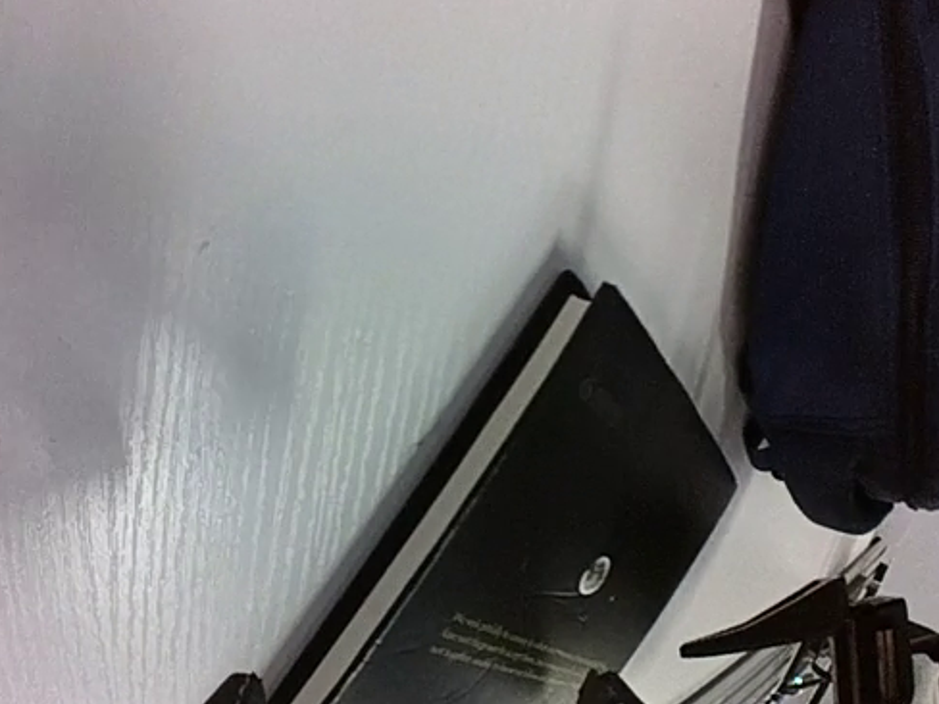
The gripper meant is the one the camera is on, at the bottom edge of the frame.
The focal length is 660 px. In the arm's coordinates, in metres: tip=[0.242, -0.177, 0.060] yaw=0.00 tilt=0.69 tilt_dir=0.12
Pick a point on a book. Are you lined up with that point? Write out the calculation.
Book: at (560, 516)
Spot straight below the gripper: (256, 524)
Error right in the image ≈ 0.078 m
Error up in the image ≈ -0.020 m
Image right, in the arm's axes = (cos(yaw), sin(yaw)) = (cos(0.00), sin(0.00)) = (1.000, 0.000)
Image up, in the arm's axes = (-sin(yaw), cos(yaw)) = (0.000, 1.000)
Move = error right · image right + error up · image up = 0.078 · (1.000, 0.000) + (-0.020) · (0.000, 1.000) = (0.078, -0.020) m
Goal = tip + move = (0.242, -0.177) + (0.078, -0.020) = (0.320, -0.197) m
Length of the move = √(0.078² + (-0.020)²) = 0.081 m
Lined up (within 0.02 m)? 0.081 ≥ 0.02, so no
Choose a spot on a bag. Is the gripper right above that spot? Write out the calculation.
Bag: at (903, 351)
Spot straight below the gripper: (256, 524)
Error right in the image ≈ 0.197 m
Error up in the image ≈ 0.019 m
Image right, in the arm's axes = (cos(yaw), sin(yaw)) = (cos(0.00), sin(0.00)) = (1.000, 0.000)
Image up, in the arm's axes = (-sin(yaw), cos(yaw)) = (0.000, 1.000)
Move = error right · image right + error up · image up = 0.197 · (1.000, 0.000) + 0.019 · (0.000, 1.000) = (0.197, 0.019) m
Goal = tip + move = (0.242, -0.177) + (0.197, 0.019) = (0.439, -0.158) m
Length of the move = √(0.197² + 0.019²) = 0.198 m
Lined up (within 0.02 m)? 0.198 ≥ 0.02, so no
